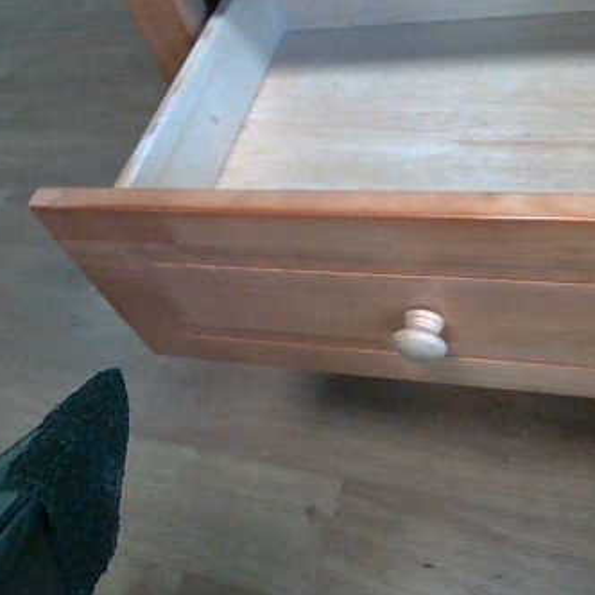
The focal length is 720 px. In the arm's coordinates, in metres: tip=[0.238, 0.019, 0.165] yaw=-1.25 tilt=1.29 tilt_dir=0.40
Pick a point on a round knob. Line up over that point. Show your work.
Round knob: pixel (422, 343)
Going straight down, the gripper lands: below the picture
Error right in the picture ≈ -0.020 m
Error up in the picture ≈ 0.132 m
Picture right, in the arm's axes = (cos(yaw), sin(yaw)) = (cos(-1.25), sin(-1.25)) = (0.315, -0.949)
Picture up, in the arm's axes = (-sin(yaw), cos(yaw)) = (0.949, 0.315)
Move = error right × picture right + error up × picture up = -0.020 × (0.315, -0.949) + 0.132 × (0.949, 0.315) = (0.119, 0.061) m
Target = tip + move = (0.238, 0.019) + (0.119, 0.061) = (0.357, 0.080) m
Distance to move = √(0.119² + 0.061²) = 0.134 m
Already lined up (within 0.02 m)? 0.134 ≥ 0.02, so no
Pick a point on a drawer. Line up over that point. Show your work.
Drawer: pixel (569, 153)
Going straight down, the gripper lands: below the picture
Error right in the picture ≈ 0.071 m
Error up in the picture ≈ 0.274 m
Picture right, in the arm's axes = (cos(yaw), sin(yaw)) = (cos(-1.25), sin(-1.25)) = (0.315, -0.949)
Picture up, in the arm's axes = (-sin(yaw), cos(yaw)) = (0.949, 0.315)
Move = error right × picture right + error up × picture up = 0.071 × (0.315, -0.949) + 0.274 × (0.949, 0.315) = (0.282, 0.019) m
Target = tip + move = (0.238, 0.019) + (0.282, 0.019) = (0.520, 0.038) m
Distance to move = √(0.282² + 0.019²) = 0.283 m
Already lined up (within 0.02 m)? 0.283 ≥ 0.02, so no
